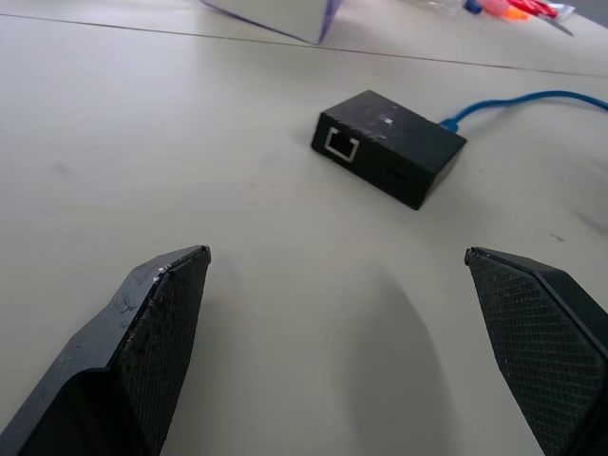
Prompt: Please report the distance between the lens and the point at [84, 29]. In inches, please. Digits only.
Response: 7.4

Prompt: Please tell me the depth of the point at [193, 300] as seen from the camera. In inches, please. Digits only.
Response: 3.6

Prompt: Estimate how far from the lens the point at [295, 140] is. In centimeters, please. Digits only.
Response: 17.2

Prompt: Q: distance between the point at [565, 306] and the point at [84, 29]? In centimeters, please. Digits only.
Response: 23.2

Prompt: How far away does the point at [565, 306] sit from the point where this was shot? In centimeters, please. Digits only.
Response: 6.4

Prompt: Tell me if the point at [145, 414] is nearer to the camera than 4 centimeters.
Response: no

